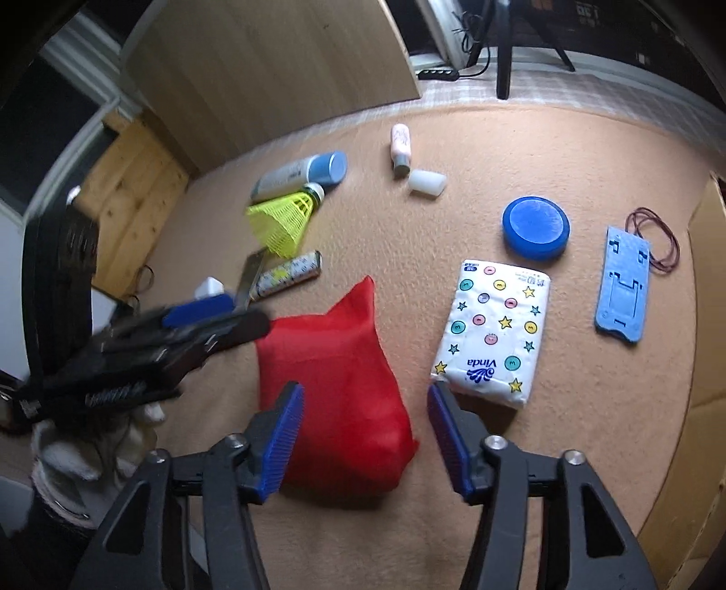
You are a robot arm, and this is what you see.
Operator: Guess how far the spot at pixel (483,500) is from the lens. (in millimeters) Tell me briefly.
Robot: The z-distance from the camera to the spot at pixel (483,500) is 61 millimeters.
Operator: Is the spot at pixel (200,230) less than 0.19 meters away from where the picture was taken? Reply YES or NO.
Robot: NO
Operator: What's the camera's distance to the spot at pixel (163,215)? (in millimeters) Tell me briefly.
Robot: The camera is separated from the spot at pixel (163,215) by 517 millimeters.
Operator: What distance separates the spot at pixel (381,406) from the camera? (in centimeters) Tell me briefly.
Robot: The distance from the camera to the spot at pixel (381,406) is 12 centimeters.
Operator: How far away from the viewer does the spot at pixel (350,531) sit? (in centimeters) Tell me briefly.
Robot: The z-distance from the camera to the spot at pixel (350,531) is 14 centimeters.
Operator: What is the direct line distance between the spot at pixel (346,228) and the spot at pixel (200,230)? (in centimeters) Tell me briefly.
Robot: Between the spot at pixel (346,228) and the spot at pixel (200,230), the distance is 30 centimeters.
